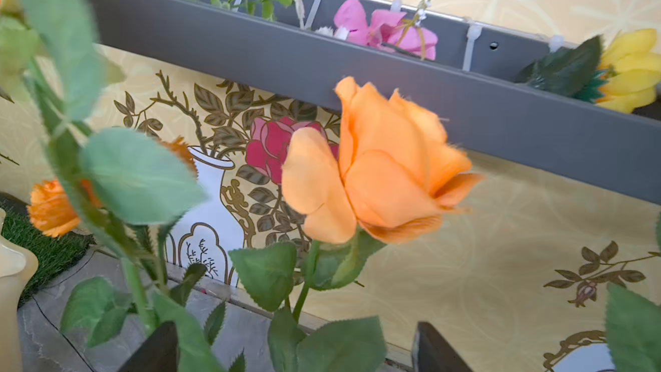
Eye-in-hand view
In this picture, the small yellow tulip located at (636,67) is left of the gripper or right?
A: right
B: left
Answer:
A
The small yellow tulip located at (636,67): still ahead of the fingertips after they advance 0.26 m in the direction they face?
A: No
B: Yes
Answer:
A
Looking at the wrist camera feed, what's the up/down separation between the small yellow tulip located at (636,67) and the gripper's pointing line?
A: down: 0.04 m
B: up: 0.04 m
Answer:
B
